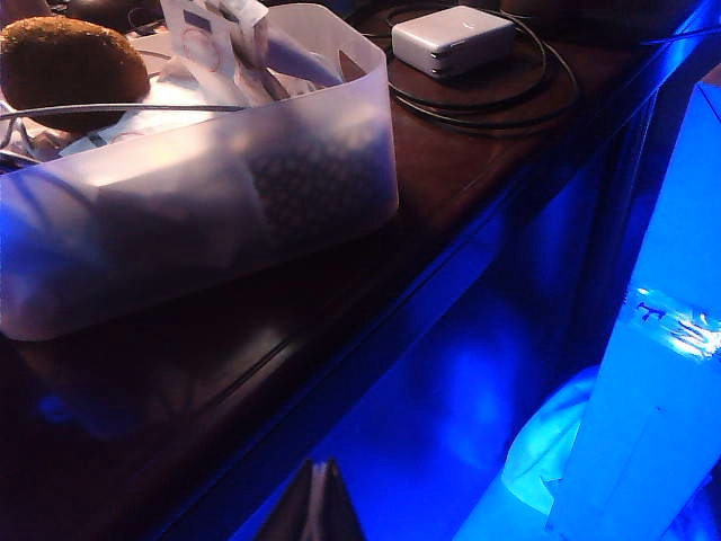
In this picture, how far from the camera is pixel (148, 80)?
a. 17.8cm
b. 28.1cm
b
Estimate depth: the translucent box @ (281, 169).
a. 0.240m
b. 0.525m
a
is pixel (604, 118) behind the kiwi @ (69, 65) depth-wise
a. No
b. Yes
b
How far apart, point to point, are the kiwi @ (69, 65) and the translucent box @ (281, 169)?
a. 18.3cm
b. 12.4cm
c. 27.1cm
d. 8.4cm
b
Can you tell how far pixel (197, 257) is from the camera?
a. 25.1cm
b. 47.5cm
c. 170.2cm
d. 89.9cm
a
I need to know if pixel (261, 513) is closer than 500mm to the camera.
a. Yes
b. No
a
